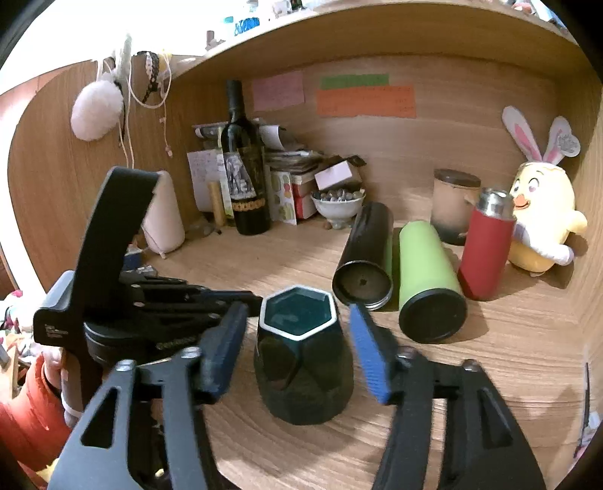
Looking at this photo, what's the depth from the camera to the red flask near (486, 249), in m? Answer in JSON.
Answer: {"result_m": 0.193}
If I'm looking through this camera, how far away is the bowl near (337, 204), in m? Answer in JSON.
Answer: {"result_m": 0.417}
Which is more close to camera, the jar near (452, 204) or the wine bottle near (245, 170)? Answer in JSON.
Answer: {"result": "jar"}
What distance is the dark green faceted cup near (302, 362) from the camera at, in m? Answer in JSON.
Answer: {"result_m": 0.110}
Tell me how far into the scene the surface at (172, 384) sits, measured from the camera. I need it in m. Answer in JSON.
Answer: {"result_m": 0.054}
